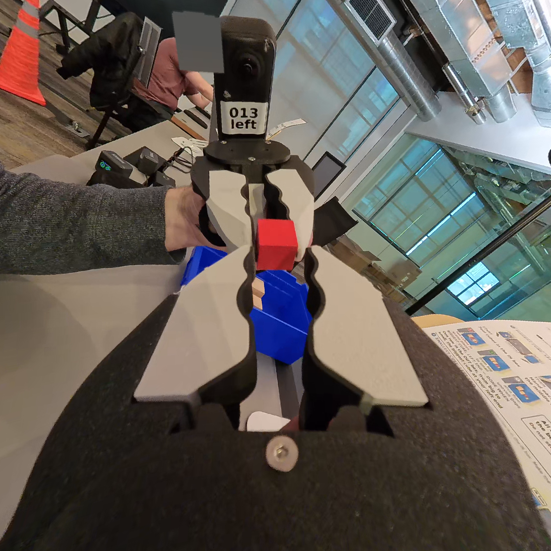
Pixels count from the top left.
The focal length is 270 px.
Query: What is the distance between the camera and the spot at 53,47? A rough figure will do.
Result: 10 feet
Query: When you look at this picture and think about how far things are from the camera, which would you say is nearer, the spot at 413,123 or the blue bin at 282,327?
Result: The blue bin at 282,327
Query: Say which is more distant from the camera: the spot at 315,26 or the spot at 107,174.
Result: The spot at 315,26
